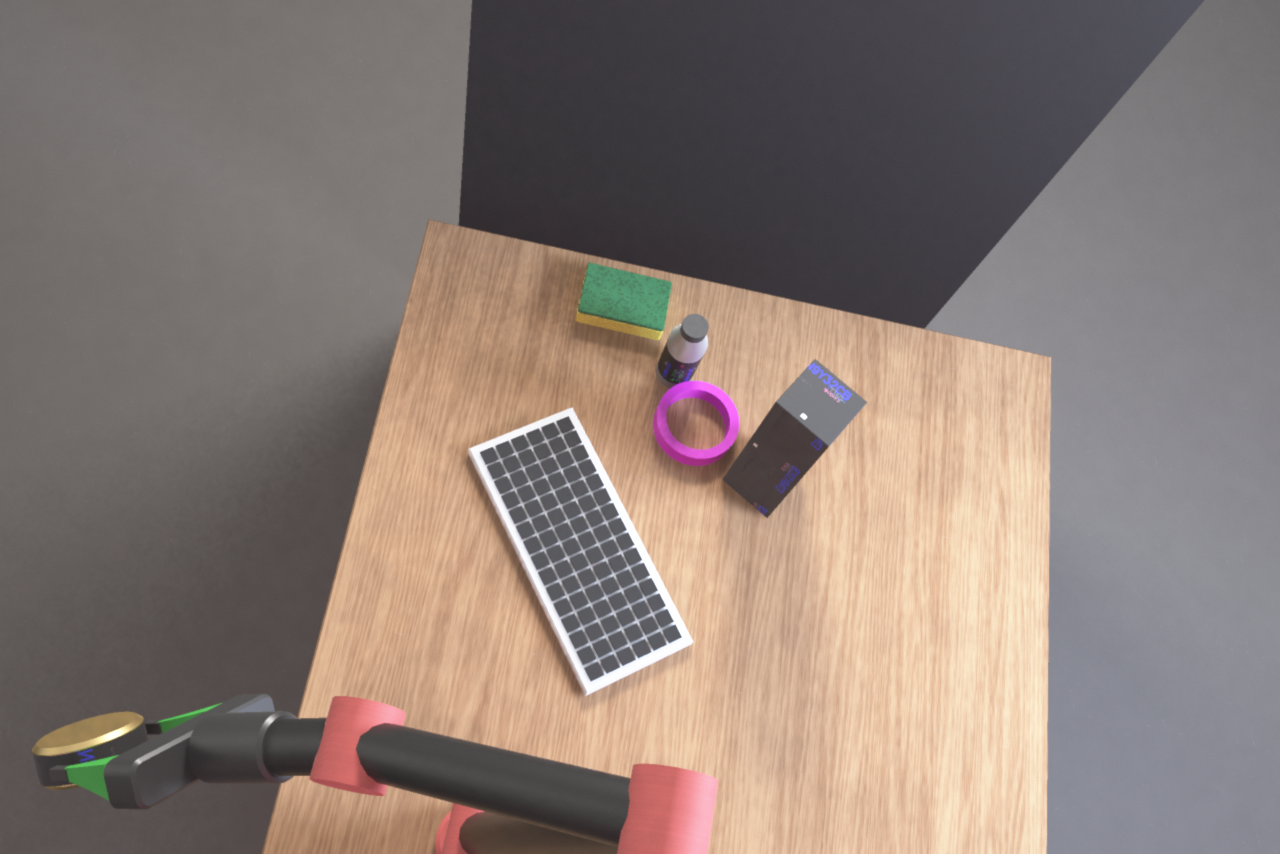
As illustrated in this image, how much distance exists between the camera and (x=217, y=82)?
93.74 inches

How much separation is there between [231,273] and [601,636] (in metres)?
1.30

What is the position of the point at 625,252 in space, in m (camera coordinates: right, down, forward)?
(-0.024, -0.294, 2.008)

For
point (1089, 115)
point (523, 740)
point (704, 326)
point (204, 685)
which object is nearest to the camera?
point (523, 740)

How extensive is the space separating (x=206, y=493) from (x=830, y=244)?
1.14 m

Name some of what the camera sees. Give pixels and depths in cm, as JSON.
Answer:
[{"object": "sponge", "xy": [624, 301], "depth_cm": 141.7}, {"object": "can", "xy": [87, 744], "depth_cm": 94.1}]

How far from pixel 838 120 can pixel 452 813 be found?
1.04m

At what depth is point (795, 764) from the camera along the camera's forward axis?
127.3cm

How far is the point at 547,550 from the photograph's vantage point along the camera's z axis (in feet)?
4.26

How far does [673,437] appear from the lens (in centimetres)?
136.8

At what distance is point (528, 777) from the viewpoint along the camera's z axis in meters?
0.76

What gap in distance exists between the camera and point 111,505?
2028 mm

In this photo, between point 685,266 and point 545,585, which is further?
point 685,266

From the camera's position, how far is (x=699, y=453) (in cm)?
136.6

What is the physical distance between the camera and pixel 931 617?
136.3 cm

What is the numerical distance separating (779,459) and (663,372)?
20.9 centimetres

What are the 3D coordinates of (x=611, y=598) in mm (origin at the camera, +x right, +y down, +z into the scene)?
(-31, 186, 1290)

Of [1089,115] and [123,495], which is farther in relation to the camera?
[123,495]
